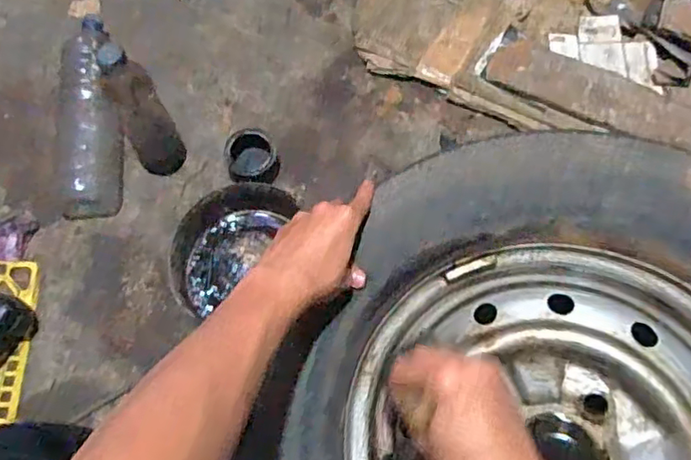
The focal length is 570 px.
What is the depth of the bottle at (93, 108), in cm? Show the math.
Endpoints: (90, 16), (90, 219)
True size ≈ 30.2 cm
Size in the image = 219 - 16 = 203 px
Distance = focal length × true size / size in the image = 570 × 30.2 / 203 = 84.8 cm
